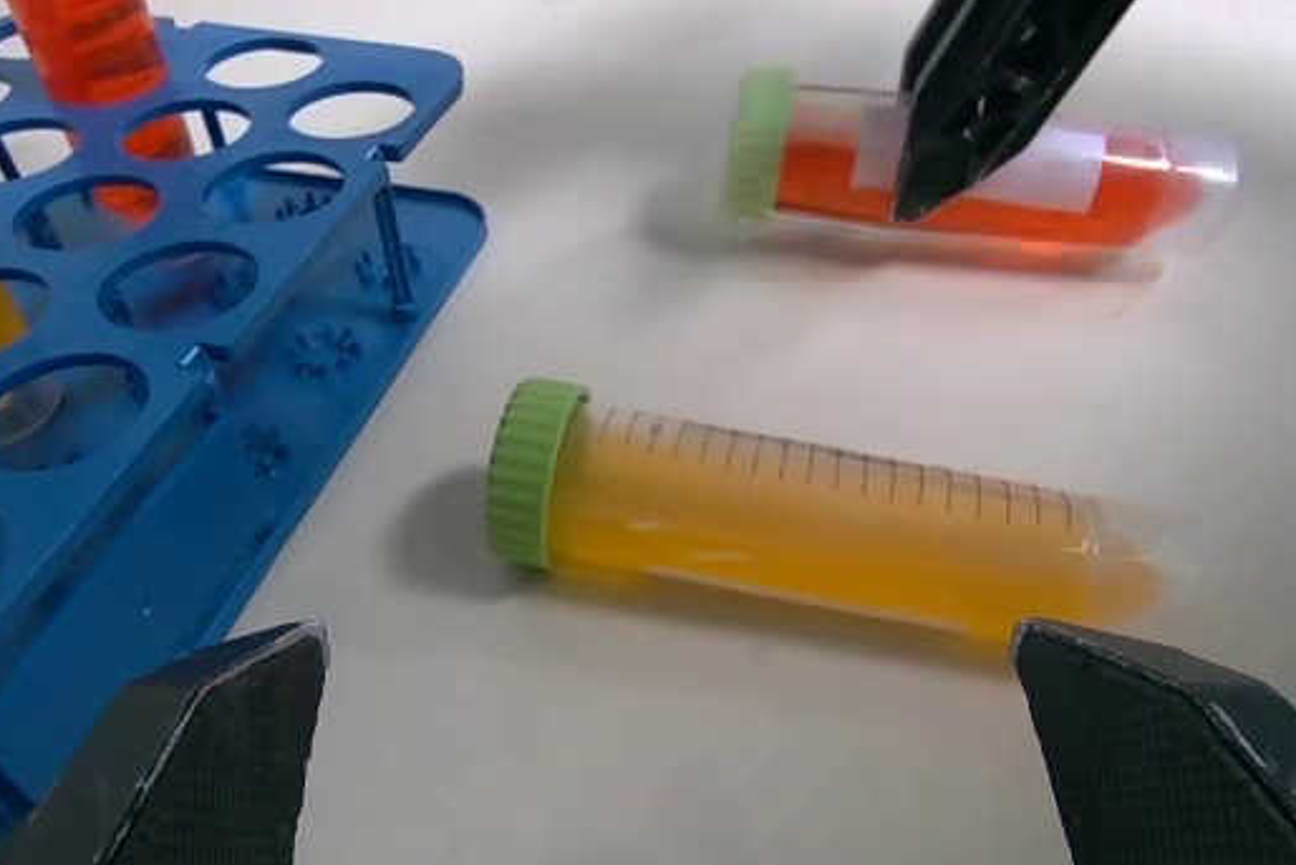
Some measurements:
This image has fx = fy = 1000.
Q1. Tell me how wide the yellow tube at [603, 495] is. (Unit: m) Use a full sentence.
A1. The yellow tube at [603, 495] measures 0.027 metres across.

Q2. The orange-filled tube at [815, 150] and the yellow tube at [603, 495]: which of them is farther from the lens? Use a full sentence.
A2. Of the pair the orange-filled tube at [815, 150] and the yellow tube at [603, 495], the one farther out is the orange-filled tube.

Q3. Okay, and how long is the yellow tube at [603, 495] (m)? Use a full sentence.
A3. In real life, the yellow tube at [603, 495] is about 0.113 metres long.

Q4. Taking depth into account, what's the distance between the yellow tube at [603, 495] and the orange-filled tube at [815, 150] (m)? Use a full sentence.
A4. As the crow flies, the yellow tube at [603, 495] to the orange-filled tube at [815, 150] is 0.121 metres.

